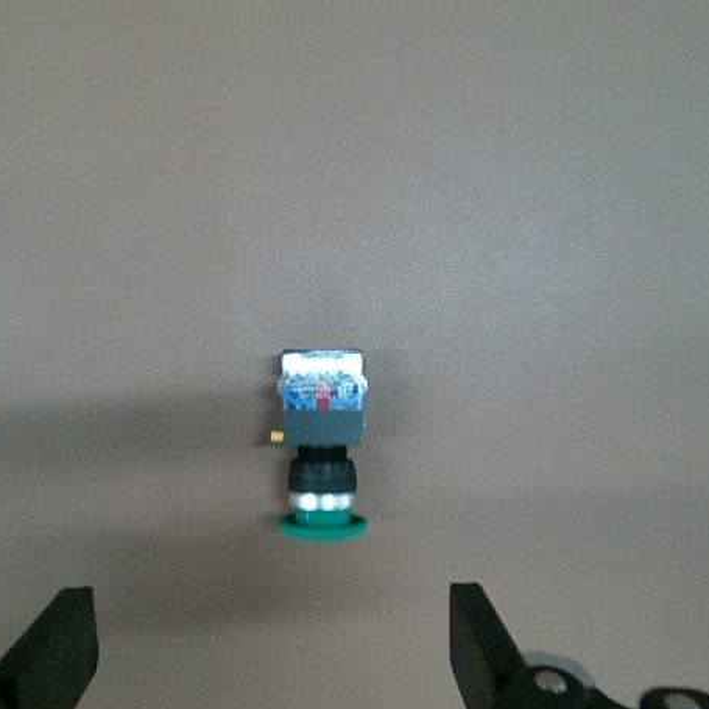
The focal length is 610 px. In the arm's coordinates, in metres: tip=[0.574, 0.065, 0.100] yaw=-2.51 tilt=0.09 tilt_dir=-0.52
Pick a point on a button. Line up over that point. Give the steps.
Button: at (321, 452)
Where the gripper would land: (292, 511)
Gap right in the image ≈ 0.012 m
Gap up in the image ≈ 0.026 m
Image right, in the arm's axes = (cos(yaw), sin(yaw)) = (cos(-2.51), sin(-2.51)) = (-0.807, -0.590)
Image up, in the arm's axes = (-sin(yaw), cos(yaw)) = (0.590, -0.807)
Move = gap right × image right + gap up × image up = 0.012 × (-0.807, -0.590) + 0.026 × (0.590, -0.807) = (0.006, -0.028) m
New position = tip + move = (0.574, 0.065) + (0.006, -0.028) = (0.580, 0.037) m
Distance to move = √(0.006² + (-0.028)²) = 0.029 m
Lined up before moving (within 0.02 m)? 0.029 ≥ 0.02, so no
